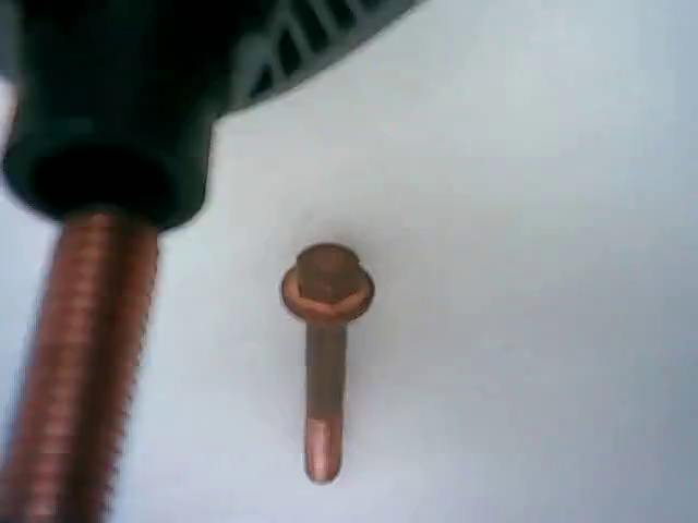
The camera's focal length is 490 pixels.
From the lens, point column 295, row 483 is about 7.6 inches away.
